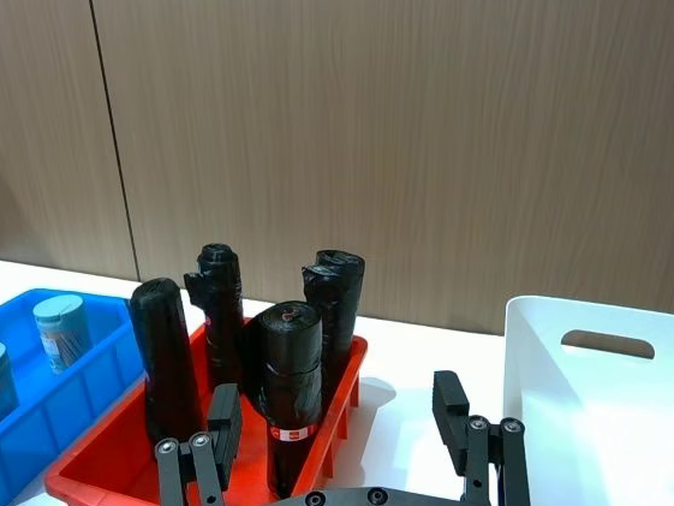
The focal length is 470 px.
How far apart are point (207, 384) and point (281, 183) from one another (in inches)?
10.76

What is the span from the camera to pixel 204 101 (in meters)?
0.616

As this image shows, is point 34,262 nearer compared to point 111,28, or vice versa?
point 111,28

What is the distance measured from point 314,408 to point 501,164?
0.353m

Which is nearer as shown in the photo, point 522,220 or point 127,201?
point 522,220

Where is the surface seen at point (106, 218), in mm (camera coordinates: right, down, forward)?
(-365, -55, 736)

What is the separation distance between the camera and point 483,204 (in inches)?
22.26

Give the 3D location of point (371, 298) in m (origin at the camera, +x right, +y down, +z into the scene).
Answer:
(0.048, 0.063, 0.657)

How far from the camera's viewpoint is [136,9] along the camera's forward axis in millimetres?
594

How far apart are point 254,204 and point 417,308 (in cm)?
26.4

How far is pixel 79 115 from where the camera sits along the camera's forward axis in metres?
0.678

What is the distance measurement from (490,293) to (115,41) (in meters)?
0.596

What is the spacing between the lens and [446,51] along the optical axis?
20.20 inches

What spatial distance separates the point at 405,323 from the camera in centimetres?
65.5

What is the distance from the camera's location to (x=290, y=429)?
0.350 metres

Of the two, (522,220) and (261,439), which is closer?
(261,439)

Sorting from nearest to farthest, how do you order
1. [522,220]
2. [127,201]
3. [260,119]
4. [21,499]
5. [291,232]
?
[21,499]
[522,220]
[260,119]
[291,232]
[127,201]

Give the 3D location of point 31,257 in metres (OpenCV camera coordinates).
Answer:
(-0.538, 0.008, 0.816)

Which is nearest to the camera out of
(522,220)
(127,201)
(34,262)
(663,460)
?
(663,460)

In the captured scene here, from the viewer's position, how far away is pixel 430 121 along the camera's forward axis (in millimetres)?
546

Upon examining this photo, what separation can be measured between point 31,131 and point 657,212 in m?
0.856

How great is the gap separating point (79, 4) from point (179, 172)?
0.254 m

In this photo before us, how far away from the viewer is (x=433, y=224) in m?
0.592
